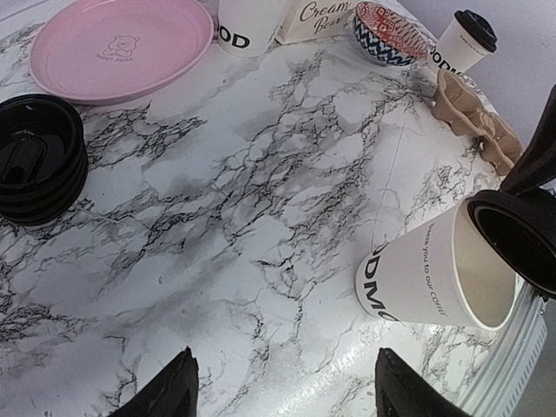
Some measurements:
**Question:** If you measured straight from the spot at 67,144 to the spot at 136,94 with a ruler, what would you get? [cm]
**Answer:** The vector from the spot at 67,144 to the spot at 136,94 has a length of 7.9 cm.

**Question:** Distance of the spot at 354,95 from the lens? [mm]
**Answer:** The camera is separated from the spot at 354,95 by 325 mm.

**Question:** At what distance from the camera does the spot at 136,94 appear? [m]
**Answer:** The depth of the spot at 136,94 is 0.218 m.

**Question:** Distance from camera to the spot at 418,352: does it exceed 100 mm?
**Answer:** yes

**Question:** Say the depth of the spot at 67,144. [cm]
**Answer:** The spot at 67,144 sits 16.7 cm from the camera.

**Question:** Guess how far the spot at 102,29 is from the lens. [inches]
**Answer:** The spot at 102,29 appears at a camera distance of 9.6 in.

